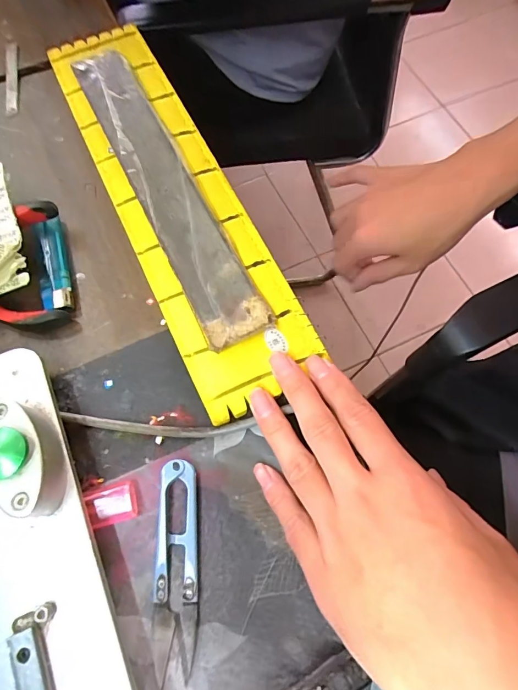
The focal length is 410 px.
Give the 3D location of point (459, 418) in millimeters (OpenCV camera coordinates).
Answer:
(177, 65, 359)

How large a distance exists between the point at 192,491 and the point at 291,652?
9.3cm

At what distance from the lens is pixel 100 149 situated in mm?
302

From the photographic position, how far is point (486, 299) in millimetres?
319

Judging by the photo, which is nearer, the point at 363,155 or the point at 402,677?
the point at 402,677

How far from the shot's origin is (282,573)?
21.7 centimetres

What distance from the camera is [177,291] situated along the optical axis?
25.9 centimetres

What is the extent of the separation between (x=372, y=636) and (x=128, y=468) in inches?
5.82

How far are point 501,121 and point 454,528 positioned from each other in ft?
4.856

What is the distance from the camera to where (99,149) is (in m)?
0.301

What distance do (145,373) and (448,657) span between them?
19.8 centimetres

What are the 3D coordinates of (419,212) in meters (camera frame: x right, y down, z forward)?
(0.120, -0.099, 0.305)

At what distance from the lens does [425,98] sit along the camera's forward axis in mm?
1134

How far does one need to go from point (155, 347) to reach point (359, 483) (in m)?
0.148

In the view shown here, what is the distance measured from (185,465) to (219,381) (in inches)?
2.00

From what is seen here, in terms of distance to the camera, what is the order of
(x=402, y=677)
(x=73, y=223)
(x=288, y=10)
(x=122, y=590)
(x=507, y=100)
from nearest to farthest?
(x=402, y=677) → (x=122, y=590) → (x=73, y=223) → (x=288, y=10) → (x=507, y=100)

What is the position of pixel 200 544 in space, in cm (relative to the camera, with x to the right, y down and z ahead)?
(-3.2, 10.8, 22.1)

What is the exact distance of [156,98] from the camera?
31.7cm

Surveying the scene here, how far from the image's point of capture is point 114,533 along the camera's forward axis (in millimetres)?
223

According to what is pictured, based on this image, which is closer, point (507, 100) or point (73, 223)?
point (73, 223)

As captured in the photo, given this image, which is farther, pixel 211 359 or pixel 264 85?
pixel 264 85

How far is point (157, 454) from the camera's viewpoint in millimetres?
238

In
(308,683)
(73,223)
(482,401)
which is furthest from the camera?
(482,401)
